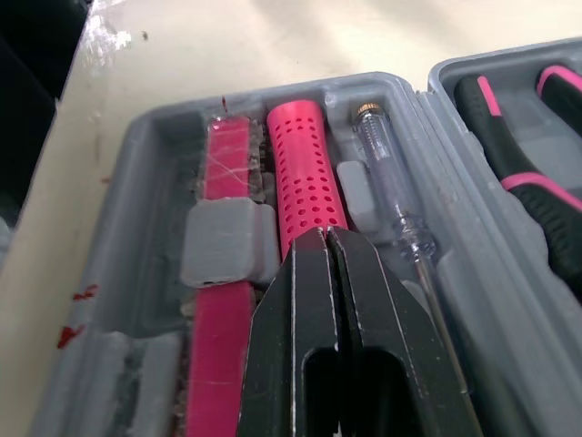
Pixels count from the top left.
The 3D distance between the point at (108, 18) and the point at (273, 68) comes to 6 inches.
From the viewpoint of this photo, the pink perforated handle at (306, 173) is 5 inches away.
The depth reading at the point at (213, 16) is 9 inches.
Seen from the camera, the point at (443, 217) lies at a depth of 4 inches.
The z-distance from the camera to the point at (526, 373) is 3 inches.
